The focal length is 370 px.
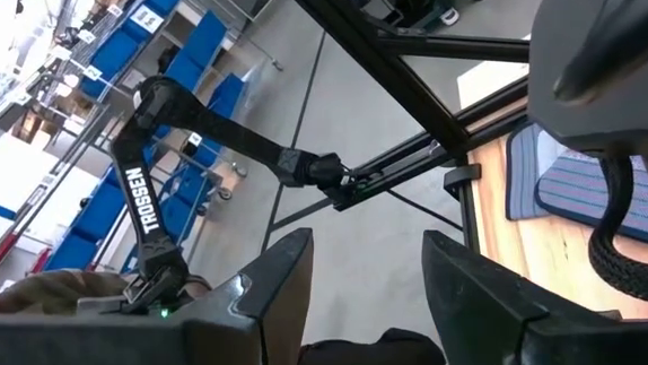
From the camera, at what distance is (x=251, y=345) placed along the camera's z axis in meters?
0.052

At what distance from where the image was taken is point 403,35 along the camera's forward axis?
442mm

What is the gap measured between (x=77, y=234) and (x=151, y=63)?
6.693 feet

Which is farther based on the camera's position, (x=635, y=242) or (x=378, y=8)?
(x=378, y=8)

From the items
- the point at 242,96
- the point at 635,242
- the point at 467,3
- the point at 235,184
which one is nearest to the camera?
the point at 635,242

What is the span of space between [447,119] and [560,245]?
0.228 m

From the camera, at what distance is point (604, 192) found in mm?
363

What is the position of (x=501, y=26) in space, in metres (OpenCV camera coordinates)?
(0.922, -0.807, 1.842)

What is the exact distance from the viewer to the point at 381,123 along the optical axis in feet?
7.664

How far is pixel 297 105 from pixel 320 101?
0.428 meters

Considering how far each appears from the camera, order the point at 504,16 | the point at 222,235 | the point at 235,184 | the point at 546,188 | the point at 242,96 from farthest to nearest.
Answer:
the point at 242,96 > the point at 235,184 > the point at 222,235 > the point at 504,16 > the point at 546,188

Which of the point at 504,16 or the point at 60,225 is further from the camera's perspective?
the point at 60,225

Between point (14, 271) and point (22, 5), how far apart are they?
2993 mm

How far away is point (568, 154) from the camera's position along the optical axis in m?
0.406

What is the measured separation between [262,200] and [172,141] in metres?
1.399

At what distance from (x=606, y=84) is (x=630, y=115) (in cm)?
1.2

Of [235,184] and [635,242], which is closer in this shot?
[635,242]

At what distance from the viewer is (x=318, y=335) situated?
1.868m

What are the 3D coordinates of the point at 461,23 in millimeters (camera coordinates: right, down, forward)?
(824, -955, 2144)

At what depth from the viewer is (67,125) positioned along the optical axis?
4402 mm

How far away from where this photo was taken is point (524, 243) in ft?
1.386

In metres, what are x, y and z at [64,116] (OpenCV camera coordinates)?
(-3.108, -0.787, 4.418)

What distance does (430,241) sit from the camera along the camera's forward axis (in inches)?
3.83
